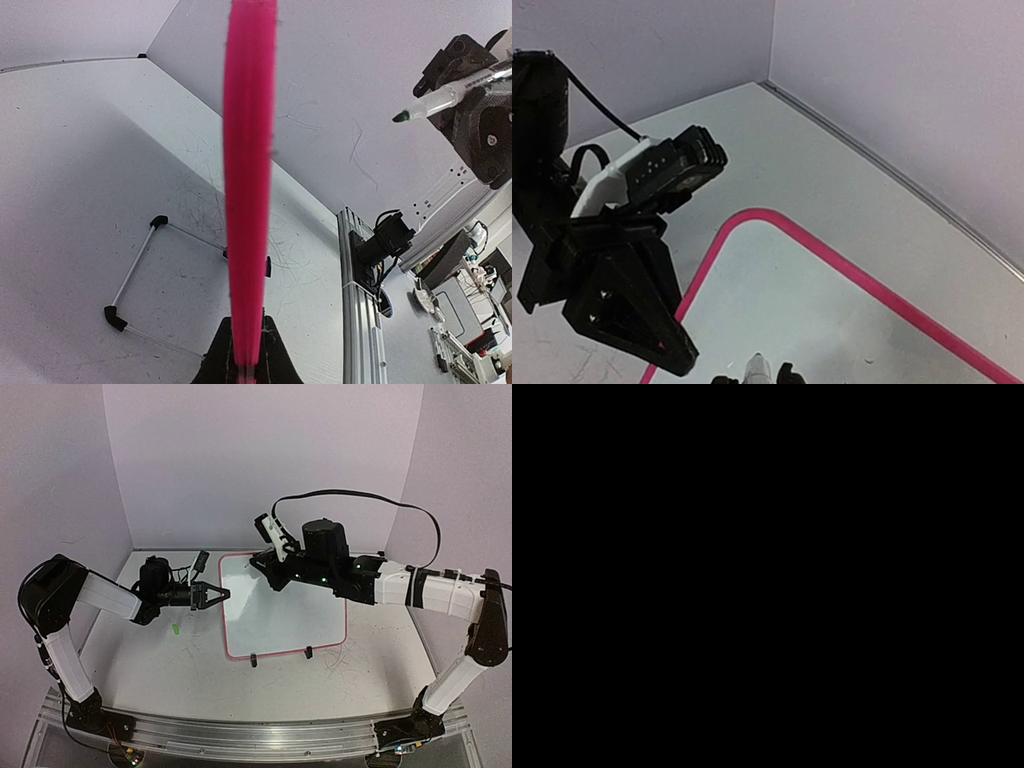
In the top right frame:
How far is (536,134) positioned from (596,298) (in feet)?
0.348

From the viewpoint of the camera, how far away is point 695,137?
197 millimetres

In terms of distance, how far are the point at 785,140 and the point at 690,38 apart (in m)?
0.247

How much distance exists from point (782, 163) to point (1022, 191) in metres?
0.359

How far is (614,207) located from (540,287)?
0.064 metres

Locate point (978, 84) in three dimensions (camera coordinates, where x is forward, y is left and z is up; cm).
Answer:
(48.0, -28.5, 14.5)

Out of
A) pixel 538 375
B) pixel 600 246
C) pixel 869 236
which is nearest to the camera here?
pixel 600 246

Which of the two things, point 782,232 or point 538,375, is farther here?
point 538,375

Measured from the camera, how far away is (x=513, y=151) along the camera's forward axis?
0.214 metres

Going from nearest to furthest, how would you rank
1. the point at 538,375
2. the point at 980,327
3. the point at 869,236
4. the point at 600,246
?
the point at 600,246, the point at 538,375, the point at 980,327, the point at 869,236

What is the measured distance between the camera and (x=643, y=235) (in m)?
0.232

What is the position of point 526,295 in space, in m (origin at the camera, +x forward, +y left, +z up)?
(0.195, 0.138, -0.059)

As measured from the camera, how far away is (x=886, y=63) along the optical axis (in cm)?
59.1

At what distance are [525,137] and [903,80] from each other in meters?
0.530

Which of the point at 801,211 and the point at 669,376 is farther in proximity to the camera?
the point at 801,211

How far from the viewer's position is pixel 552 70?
8.62 inches

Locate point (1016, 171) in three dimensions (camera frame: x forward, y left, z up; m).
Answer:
(0.477, -0.340, 0.028)

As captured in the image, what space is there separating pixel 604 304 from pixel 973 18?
0.521 metres

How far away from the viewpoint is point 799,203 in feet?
1.814

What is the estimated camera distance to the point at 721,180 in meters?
0.575

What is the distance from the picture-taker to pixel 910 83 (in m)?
0.569

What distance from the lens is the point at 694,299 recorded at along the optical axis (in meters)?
0.201

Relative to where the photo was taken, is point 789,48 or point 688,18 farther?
point 789,48
